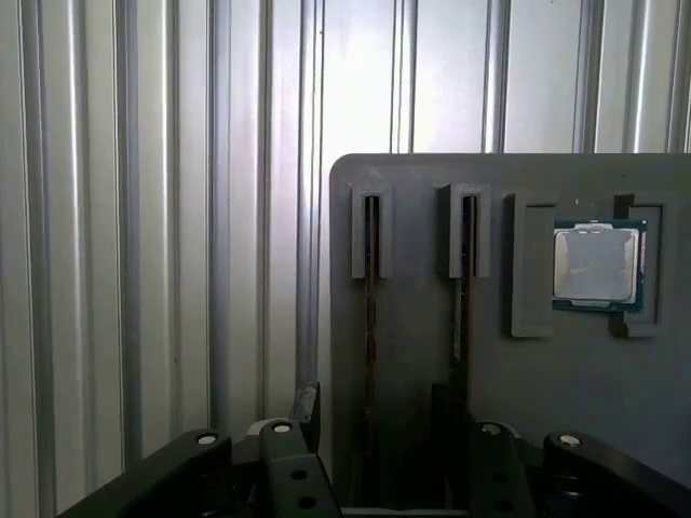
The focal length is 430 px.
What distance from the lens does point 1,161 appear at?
0.184 meters

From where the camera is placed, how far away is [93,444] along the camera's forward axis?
193 millimetres

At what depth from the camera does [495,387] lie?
0.181 metres

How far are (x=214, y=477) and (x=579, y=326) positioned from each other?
15.4 centimetres

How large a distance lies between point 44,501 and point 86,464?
0.088 ft

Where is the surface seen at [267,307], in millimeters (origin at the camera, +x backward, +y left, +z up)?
(-187, 35, -19)

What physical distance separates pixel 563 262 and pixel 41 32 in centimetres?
23.9

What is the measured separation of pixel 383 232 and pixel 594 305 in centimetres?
9.2

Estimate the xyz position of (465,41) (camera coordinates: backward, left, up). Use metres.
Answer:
(-0.178, -0.050, 0.093)

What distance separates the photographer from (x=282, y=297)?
0.614 ft

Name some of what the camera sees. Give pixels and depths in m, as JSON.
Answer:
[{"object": "grey holder plate", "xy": [421, 183], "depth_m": 0.174}, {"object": "processor chip", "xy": [596, 264], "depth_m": 0.169}]

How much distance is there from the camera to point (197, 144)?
0.183m

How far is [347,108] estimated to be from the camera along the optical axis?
180 mm

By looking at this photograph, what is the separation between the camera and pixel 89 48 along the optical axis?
181 mm

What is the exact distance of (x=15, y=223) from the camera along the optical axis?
7.34 inches
